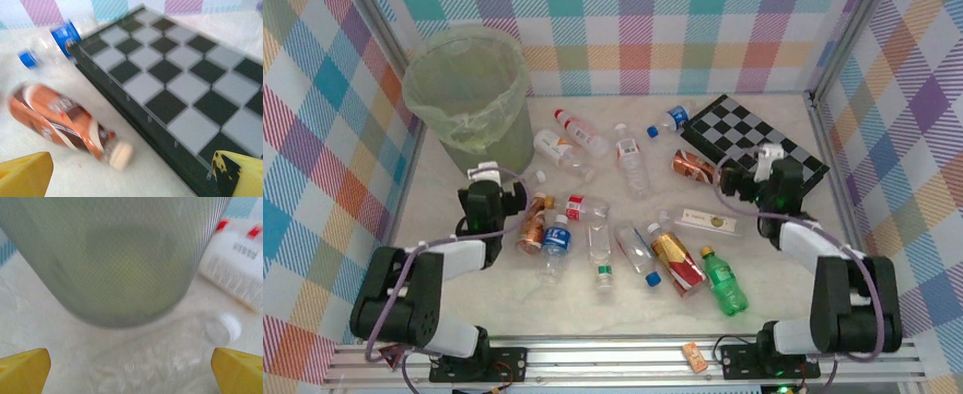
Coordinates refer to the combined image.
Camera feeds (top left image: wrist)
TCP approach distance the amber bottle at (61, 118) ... 8.5 centimetres.
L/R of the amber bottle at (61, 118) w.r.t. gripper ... Left.
